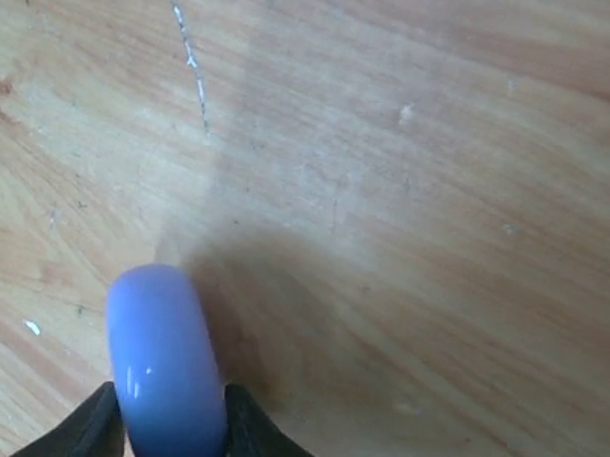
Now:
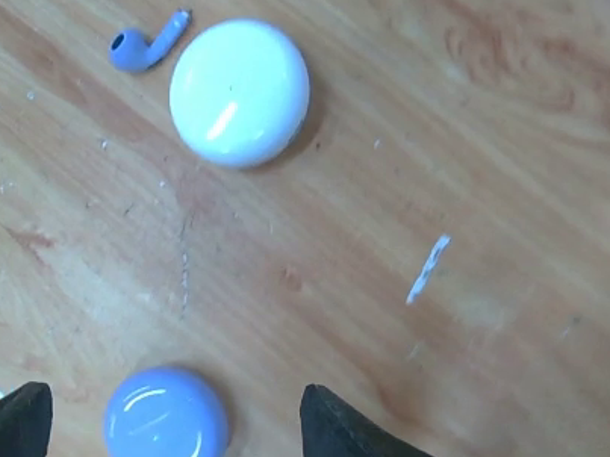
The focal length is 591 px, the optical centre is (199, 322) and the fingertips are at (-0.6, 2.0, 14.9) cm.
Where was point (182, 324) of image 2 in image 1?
[210, 137]
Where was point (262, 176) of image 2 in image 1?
out of view
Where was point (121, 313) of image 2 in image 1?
[123, 156]
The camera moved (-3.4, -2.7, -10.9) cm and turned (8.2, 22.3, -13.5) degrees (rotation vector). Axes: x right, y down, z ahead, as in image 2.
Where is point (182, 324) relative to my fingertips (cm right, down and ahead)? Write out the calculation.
In image 1: (210, 137)
Lens distortion: small
Corrected for the turn = (210, 137) rotated by (-8.2, -22.3, 13.5) degrees = (11, 199)
Parallax in x = 11 − 182 = -171 px
Pixels from centre = 11 − 199 = -188 px
Depth = (focal length × move right − pixels from centre × move ahead) / parallax = (591 × (-3.4) − (-188) × (-10.9)) / (-171) = (-2009.4 − 2049.2) / (-171) = -4058.6 / (-171) = 23.7 cm
Right of the camera = (x − centre x) × depth / focal length = (182 − 199) × 23.7 / 591 = -0.7 cm
Down from the camera = (y − centre y) × depth / focal length = (324 − 322) × 23.7 / 591 = 0.1 cm
Offset = (right, down, depth) − fingertips = (-0.7, 0.1, 23.7) − (-0.6, 2.0, 14.9) = (-0.1, -1.9, 8.8) cm
Between the fingers? no
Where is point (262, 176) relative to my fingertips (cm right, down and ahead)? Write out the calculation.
In image 1: out of view, so can't triangulate
Depth by eye ≈ 22.0 cm
Right of the camera = (x − centre x) × depth / focal length = (262 − 199) × 22.0 / 591 = 2.3 cm
Down from the camera = (y − centre y) × depth / focal length = (176 − 322) × 22.0 / 591 = -5.4 cm
Offset = (right, down, depth) − fingertips = (2.3, -5.4, 22.0) − (-0.6, 2.0, 14.9) = (2.9, -7.4, 7.1) cm
Between the fingers? no
